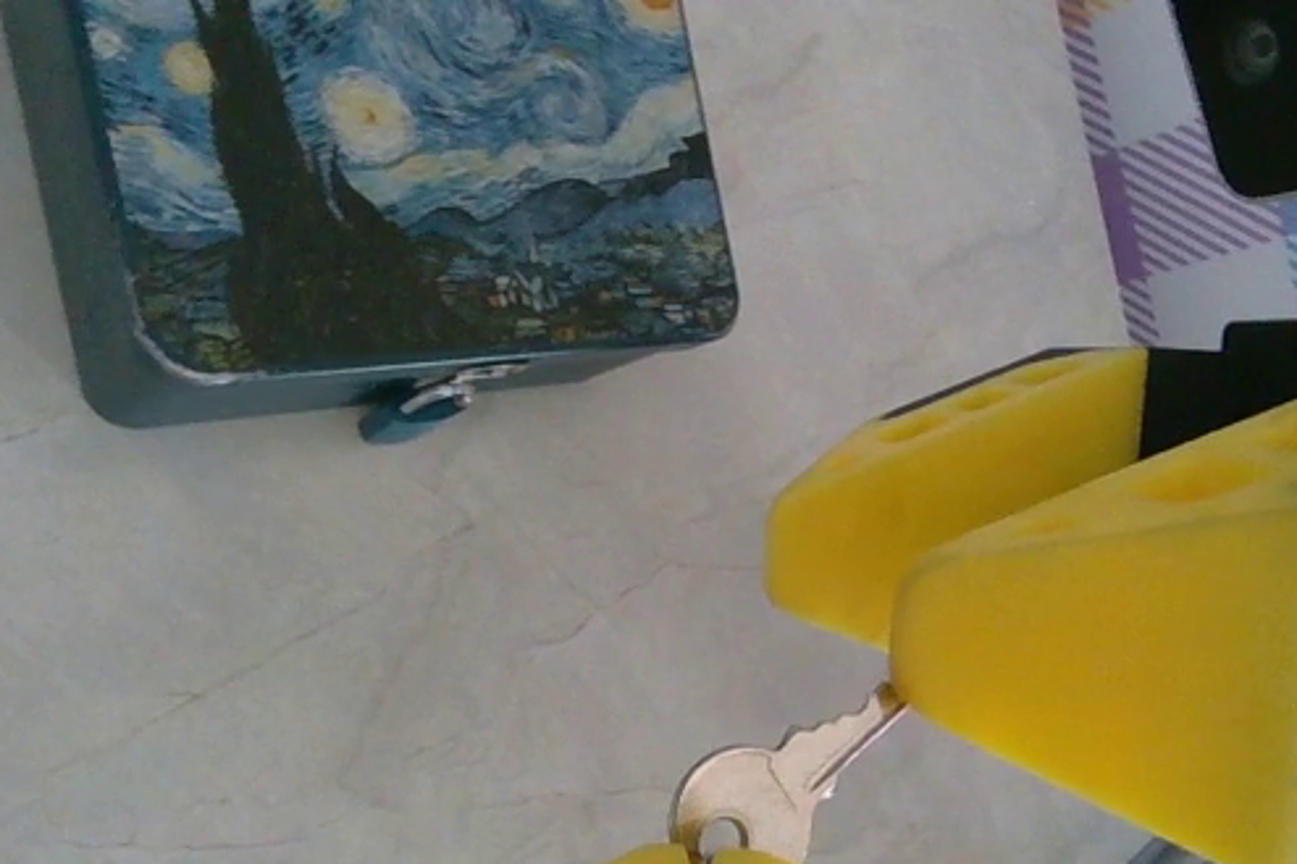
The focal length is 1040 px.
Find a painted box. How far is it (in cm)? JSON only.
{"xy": [371, 135], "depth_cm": 24.7}
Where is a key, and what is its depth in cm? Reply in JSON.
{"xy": [767, 791], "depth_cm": 9.6}
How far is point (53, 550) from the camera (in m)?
0.259
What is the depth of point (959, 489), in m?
0.138
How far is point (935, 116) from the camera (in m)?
0.531
